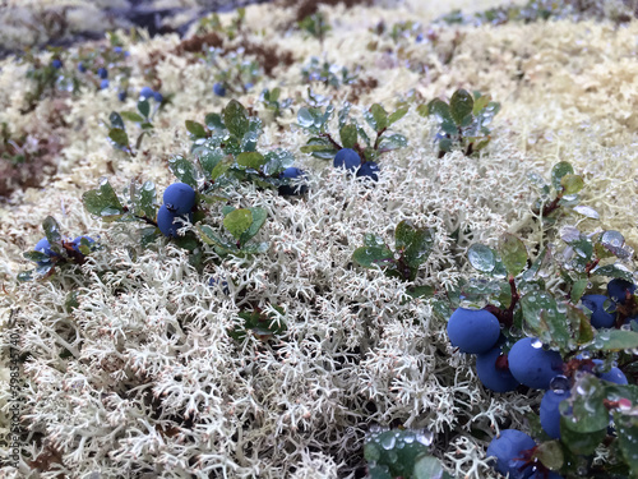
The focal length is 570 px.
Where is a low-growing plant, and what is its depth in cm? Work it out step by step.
Pixel: (462, 121)
Endpoints: (438, 130), (499, 109)
Size in pixels = √((499 − 438)² + (130 − 109)²) = 65 px
Physical size ≈ 1.9 cm
Depth = focal length × physical size ÷ size in pixels = 570 × 1.9 ÷ 65 = 16.7 cm
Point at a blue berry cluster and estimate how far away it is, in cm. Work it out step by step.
Pixel: (176, 208)
Endpoints: (165, 235), (185, 184)
Size in pixels = √((185 − 165)² + (235 − 184)²) = 55 px
Physical size ≈ 1.2 cm
Depth = focal length × physical size ÷ size in pixels = 570 × 1.2 ÷ 55 = 12.4 cm
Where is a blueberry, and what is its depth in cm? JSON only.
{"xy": [534, 363], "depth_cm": 9.8}
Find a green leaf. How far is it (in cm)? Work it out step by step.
Pixel: (545, 318)
Endpoints: (527, 293), (565, 348)
Size in pixels = √((565 − 527)² + (348 − 293)²) = 67 px
Physical size ≈ 1.1 cm
Depth = focal length × physical size ÷ size in pixels = 570 × 1.1 ÷ 67 = 9.4 cm
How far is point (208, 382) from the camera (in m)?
0.110
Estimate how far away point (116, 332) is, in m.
0.117
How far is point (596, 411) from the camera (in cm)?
8.9
